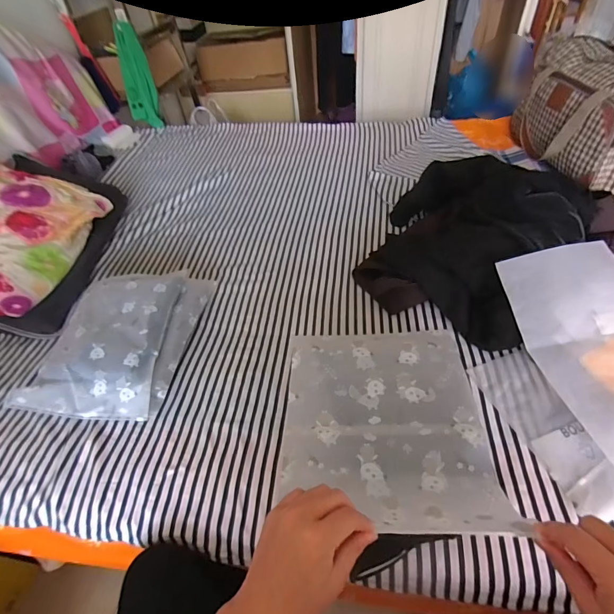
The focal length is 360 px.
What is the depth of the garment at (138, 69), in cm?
146.2
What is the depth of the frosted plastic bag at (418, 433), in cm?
51.6
